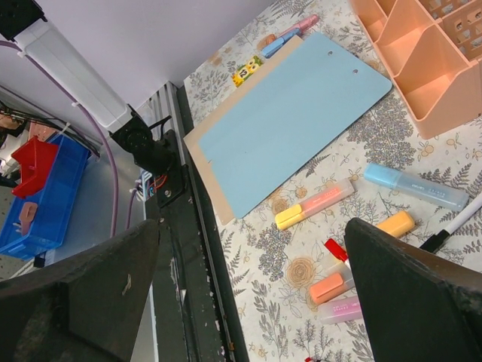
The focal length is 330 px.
### To find the thin teal plastic folder in a copy of this photo rotated 180 degrees, should you look on the left or right?
Left.

### Is the rack seen at [469, 75] closer to the image's right edge than to its left edge?
Yes.

